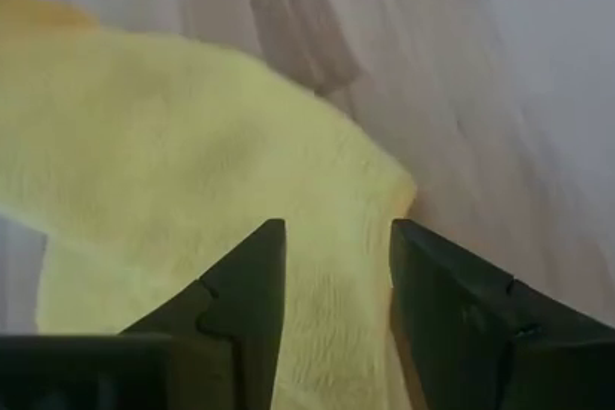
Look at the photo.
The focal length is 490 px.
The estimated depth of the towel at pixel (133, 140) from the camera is 17.4cm.
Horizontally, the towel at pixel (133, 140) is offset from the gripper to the left.
